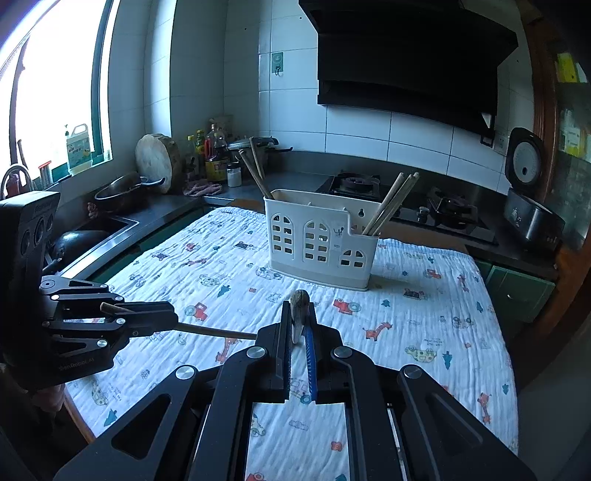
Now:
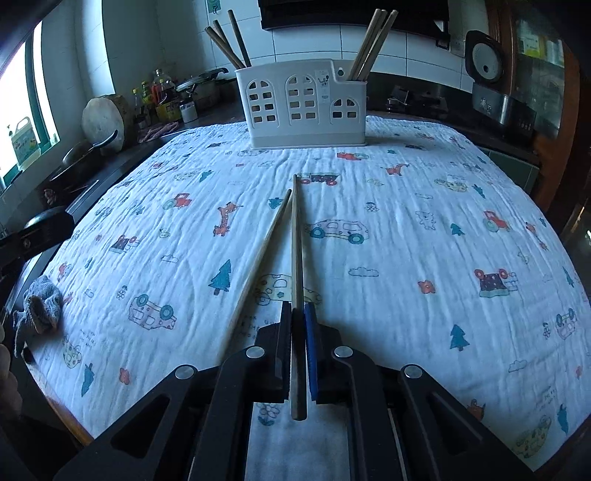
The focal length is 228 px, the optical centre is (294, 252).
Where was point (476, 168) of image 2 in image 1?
[465, 323]
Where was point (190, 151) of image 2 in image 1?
[221, 243]
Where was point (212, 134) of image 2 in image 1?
[244, 226]
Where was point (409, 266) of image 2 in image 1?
[332, 429]
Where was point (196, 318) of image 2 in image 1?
hidden
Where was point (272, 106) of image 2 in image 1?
[290, 242]
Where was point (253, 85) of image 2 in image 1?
[277, 218]
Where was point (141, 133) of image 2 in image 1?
[187, 184]
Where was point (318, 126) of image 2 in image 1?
[326, 268]
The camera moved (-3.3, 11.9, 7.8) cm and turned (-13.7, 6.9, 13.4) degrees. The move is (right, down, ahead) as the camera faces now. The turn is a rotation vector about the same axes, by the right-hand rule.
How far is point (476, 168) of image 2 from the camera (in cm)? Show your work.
Match in image 1: (465, 323)
Lens distortion: too large to triangulate
Estimated depth ≈ 27.1 cm
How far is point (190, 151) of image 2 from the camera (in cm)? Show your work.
Match in image 1: (221, 243)
Lens distortion: too large to triangulate
Estimated depth ≈ 41.1 cm
